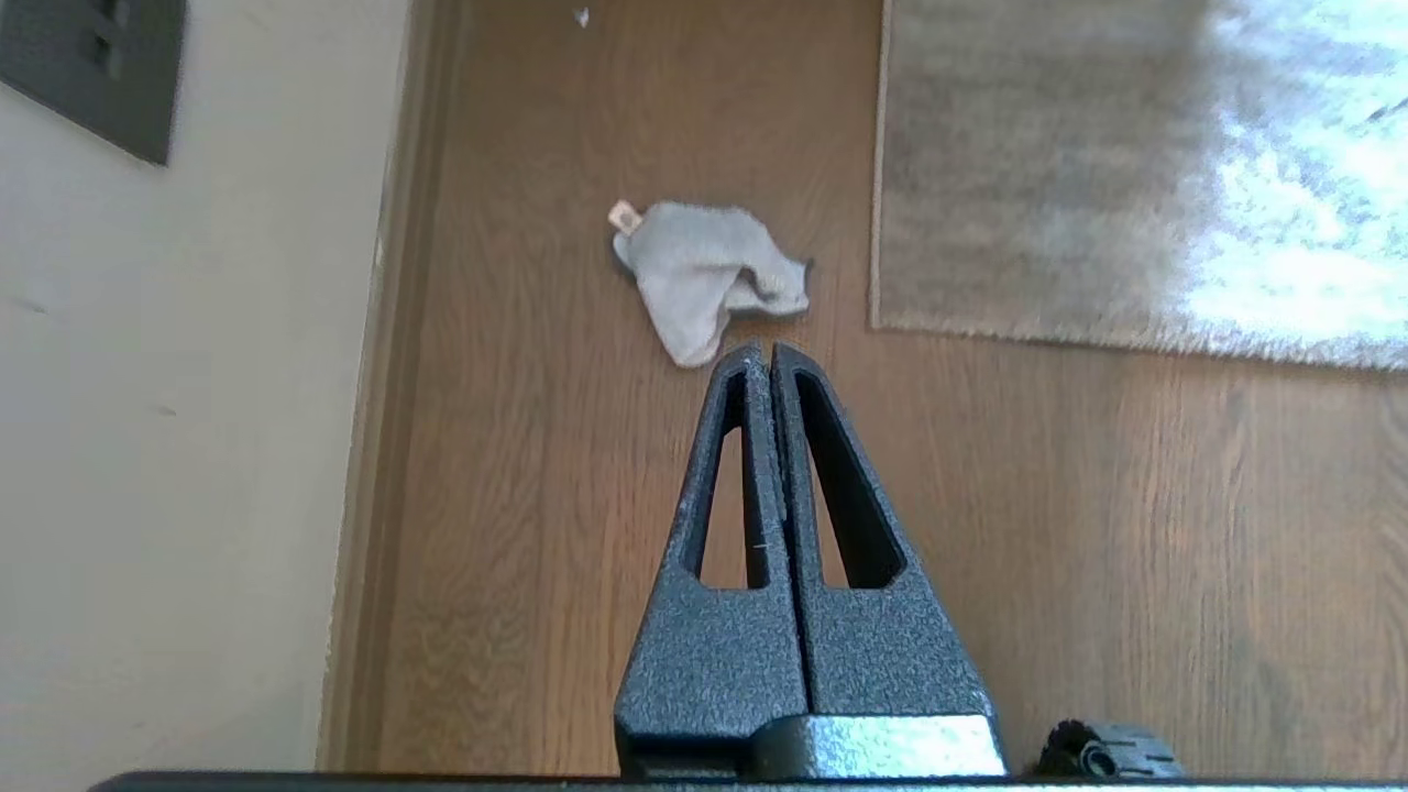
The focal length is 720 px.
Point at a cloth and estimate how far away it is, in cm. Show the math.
Location: (705, 273)
Edges: (641, 294), (765, 228)
Apparent span = √((765 - 641)² + (294 - 228)²) = 140 px
True span ≈ 12.0 cm
Depth = focal length · true span / apparent span = 720 · 12.0 / 140 = 61.7 cm
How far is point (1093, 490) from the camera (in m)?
0.648
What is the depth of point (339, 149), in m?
0.503
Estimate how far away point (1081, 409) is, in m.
0.654
